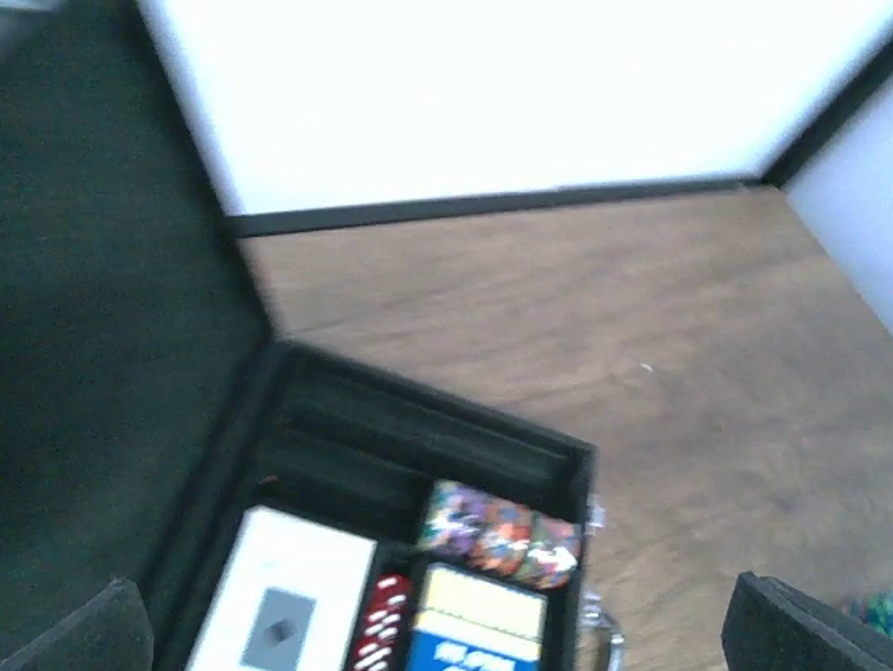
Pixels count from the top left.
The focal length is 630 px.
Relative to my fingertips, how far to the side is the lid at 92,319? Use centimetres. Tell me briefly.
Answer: Estimate: 13.2 cm to the left.
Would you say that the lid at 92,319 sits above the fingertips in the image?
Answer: Yes.
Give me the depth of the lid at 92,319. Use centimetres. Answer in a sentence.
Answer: It's 24.0 cm away.
